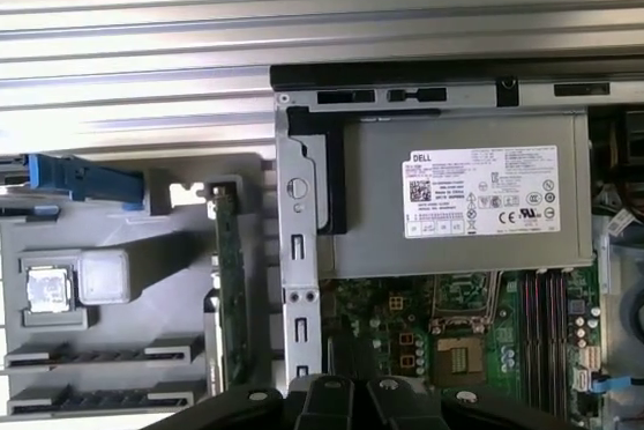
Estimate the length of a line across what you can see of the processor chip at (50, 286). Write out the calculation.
True size ≈ 3.7 cm
Opposite edges: (50, 266), (50, 312)
Size in pixels = 312 - 266 = 46 px
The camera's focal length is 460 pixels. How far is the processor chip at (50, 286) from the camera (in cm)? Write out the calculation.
Depth = focal length · true size / size in pixels = 460 · 3.7 / 46 = 37.0 cm
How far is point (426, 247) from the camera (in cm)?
22.3
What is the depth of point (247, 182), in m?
0.38
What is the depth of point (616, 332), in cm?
38.4
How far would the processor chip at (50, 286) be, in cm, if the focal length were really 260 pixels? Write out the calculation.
Depth = focal length · true size / size in pixels = 260 · 3.7 / 46 = 20.9 cm
